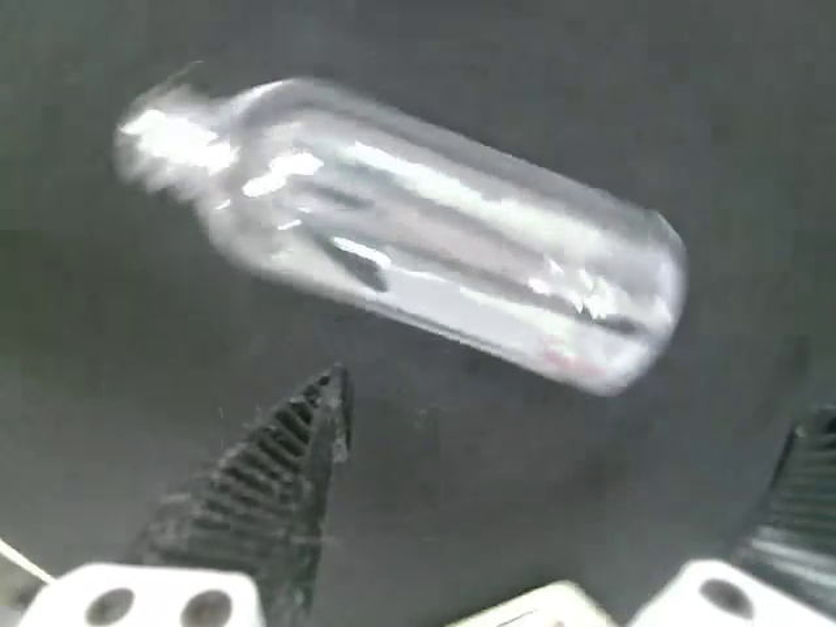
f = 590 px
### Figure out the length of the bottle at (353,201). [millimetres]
About 144 mm.

